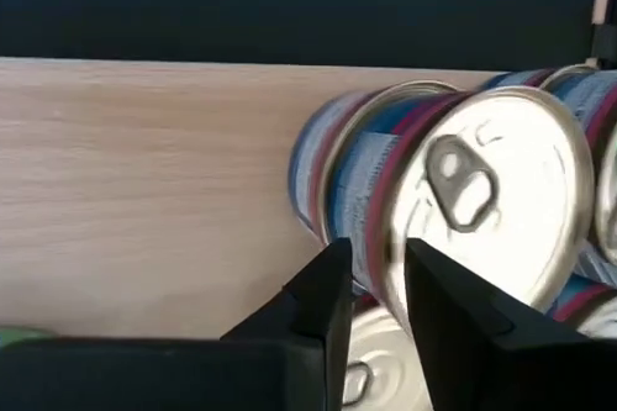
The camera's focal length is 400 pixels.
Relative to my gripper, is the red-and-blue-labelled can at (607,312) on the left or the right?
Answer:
Right
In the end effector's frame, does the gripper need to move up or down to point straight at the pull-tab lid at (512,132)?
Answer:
Up
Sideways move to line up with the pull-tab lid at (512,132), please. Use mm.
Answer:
41 mm to the right
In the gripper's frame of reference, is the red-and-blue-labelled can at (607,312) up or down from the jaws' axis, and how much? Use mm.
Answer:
48 mm down
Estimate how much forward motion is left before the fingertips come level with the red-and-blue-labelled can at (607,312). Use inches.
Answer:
Around 1.7 in
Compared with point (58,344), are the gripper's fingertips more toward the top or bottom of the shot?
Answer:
Top
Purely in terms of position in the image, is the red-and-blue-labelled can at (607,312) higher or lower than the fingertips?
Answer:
Lower
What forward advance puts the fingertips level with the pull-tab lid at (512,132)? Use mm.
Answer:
Around 21 mm
